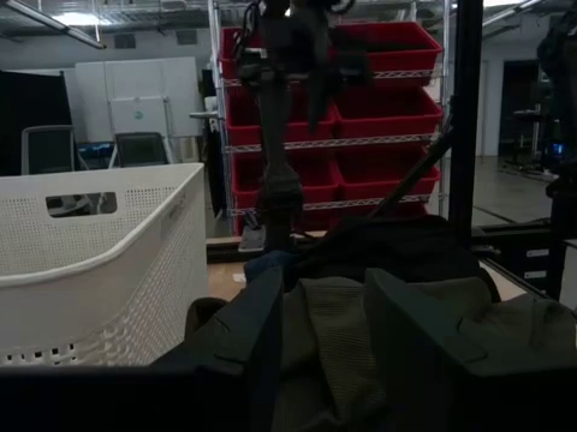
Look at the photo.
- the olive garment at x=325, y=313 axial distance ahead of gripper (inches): 5.4
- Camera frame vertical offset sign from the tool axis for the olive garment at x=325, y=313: down
